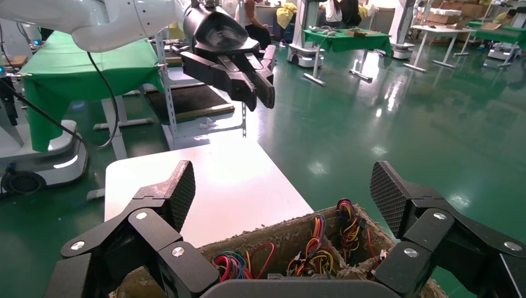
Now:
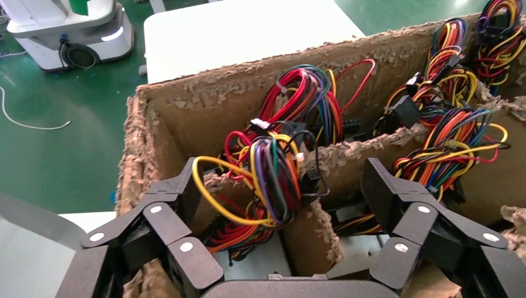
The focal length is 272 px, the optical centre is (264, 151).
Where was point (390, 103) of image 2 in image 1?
[289, 268]
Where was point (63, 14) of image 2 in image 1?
[18, 145]
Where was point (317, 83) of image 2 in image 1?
[238, 264]
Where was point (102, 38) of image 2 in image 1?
[53, 166]
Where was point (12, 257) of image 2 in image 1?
out of view
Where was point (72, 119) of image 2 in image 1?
out of view
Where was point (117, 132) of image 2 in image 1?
[49, 265]
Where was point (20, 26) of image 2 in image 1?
out of view
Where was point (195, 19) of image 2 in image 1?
[152, 167]
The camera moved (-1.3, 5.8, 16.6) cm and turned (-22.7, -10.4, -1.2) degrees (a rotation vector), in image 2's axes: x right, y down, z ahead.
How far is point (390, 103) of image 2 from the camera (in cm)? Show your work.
Match in image 1: (289, 268)
Lens distortion: small
Without the rotation = (289, 268) rotated by (22.7, 10.4, 1.2) degrees = (335, 156)
Disparity in x = 335 - 390 = -55 px
Pixels from centre = 335 - 264 = 71 px
Depth = (focal length * move right - pixels from centre * move ahead) / disparity = (272 * (-1.3) - 71 * 16.6) / (-55) = (-353.6 - 1178.6) / (-55) = -1532.2 / (-55) = 27.9 cm
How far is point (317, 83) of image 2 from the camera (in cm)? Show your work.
Match in image 1: (238, 264)
Lens distortion: small
Without the rotation = (238, 264) rotated by (22.7, 10.4, 1.2) degrees = (287, 150)
Disparity in y = 150 - 83 = 67 px
Pixels from centre = 150 - 151 = -1 px
Depth = (focal length * move down - pixels from centre * move ahead) / disparity = (272 * 5.8 - (-1) * 16.6) / 67 = (1577.6 - (-16.6)) / 67 = 1594.2 / 67 = 23.8 cm
